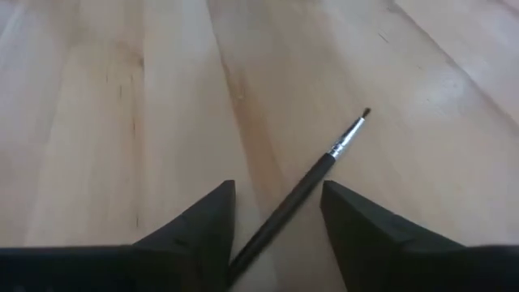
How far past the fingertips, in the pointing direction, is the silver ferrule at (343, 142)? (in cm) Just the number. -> 1.3
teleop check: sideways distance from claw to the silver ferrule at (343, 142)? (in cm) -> right by 2.7
